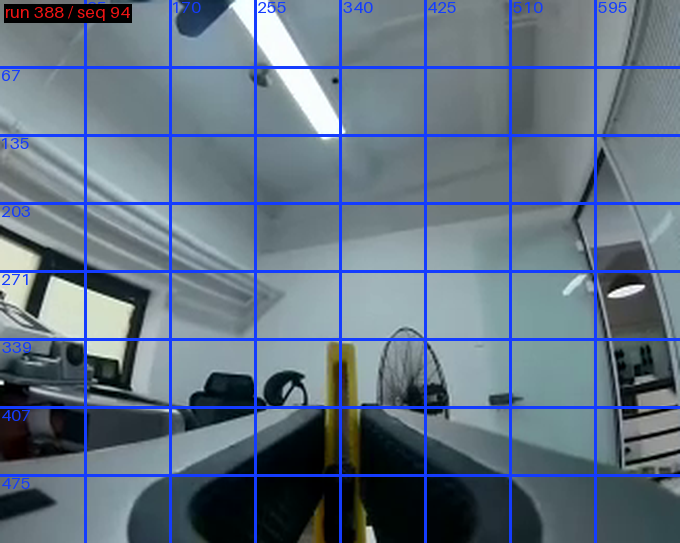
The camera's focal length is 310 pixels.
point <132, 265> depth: 7.6 ft
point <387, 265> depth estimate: 9.3 ft
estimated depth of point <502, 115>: 8.2 ft
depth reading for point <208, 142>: 9.6 ft
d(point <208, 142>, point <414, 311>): 8.5 ft
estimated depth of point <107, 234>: 6.7 ft
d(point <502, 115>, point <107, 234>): 11.4 ft
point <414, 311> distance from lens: 8.4 ft
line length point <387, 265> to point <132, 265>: 7.2 ft
